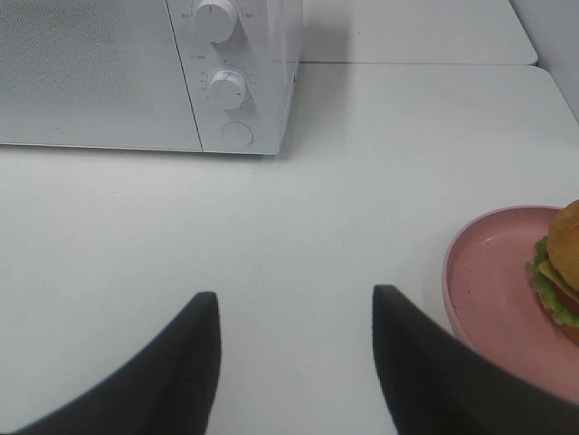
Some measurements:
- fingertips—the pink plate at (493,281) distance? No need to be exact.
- I'd put it at 0.35 m.
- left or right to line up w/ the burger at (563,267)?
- I'm going with right.
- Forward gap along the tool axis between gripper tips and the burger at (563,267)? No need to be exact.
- About 0.20 m along the axis.
